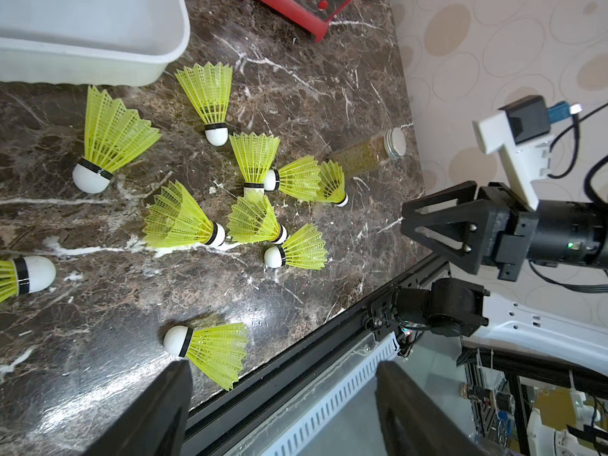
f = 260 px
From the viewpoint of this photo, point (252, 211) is 0.306m away.
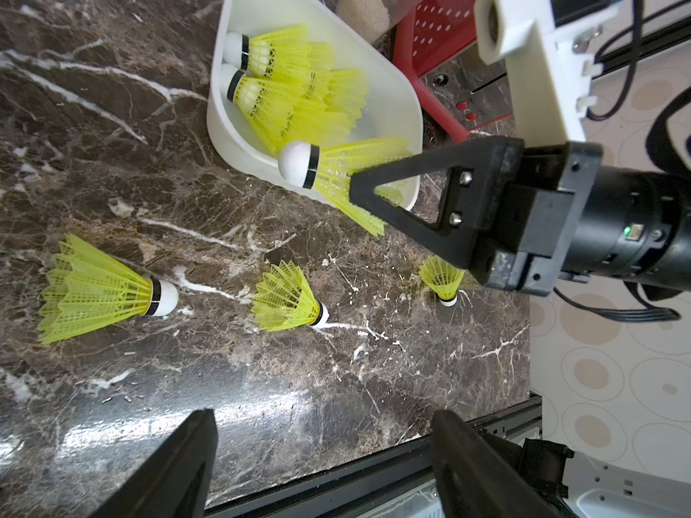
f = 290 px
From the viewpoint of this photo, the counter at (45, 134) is 0.187m away.
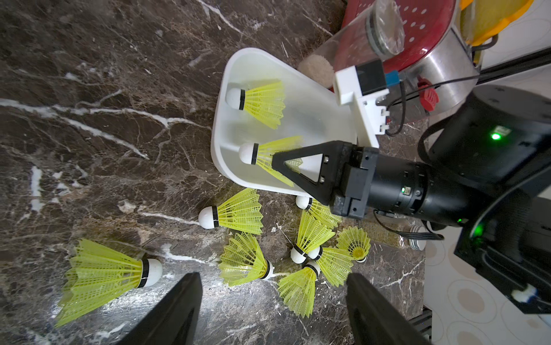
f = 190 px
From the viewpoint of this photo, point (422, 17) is 0.276m away.
